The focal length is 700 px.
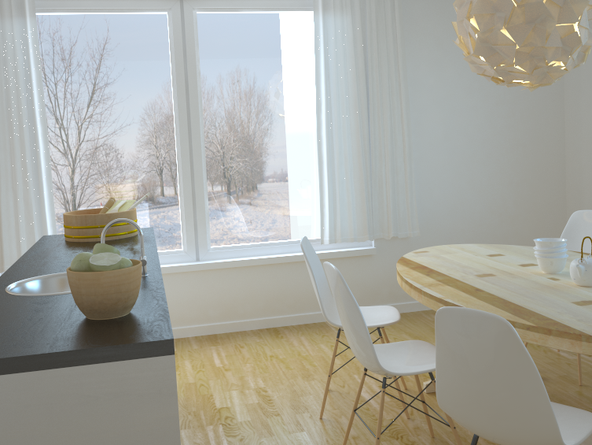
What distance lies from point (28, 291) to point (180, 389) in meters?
1.72

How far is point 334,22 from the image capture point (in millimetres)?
5102

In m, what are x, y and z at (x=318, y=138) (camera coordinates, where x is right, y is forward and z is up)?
(0.17, 5.23, 0.64)

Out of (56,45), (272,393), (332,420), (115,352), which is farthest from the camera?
(56,45)

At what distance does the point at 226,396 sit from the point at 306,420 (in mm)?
590

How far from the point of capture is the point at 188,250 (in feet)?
17.0

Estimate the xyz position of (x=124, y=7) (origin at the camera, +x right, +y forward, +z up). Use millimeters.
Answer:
(-1216, 4900, 1523)

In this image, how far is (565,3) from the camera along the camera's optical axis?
276 cm

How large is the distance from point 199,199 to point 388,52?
1816 millimetres

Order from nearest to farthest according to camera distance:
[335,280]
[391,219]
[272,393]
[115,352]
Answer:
1. [115,352]
2. [335,280]
3. [272,393]
4. [391,219]

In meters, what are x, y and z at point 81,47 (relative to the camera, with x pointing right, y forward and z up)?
(-1.52, 4.90, 1.24)

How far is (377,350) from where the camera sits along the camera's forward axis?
3.12m

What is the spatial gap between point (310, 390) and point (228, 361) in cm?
79

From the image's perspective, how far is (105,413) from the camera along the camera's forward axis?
1.70 m

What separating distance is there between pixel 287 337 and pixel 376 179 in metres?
1.36

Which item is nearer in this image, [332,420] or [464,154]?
[332,420]

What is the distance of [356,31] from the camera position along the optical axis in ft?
16.9

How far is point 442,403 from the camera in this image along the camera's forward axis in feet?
7.51

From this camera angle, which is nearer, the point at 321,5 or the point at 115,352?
the point at 115,352

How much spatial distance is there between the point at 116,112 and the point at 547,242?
3.16 meters

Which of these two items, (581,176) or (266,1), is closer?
(266,1)

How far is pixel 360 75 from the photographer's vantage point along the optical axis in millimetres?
5181

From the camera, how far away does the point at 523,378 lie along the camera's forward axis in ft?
6.55
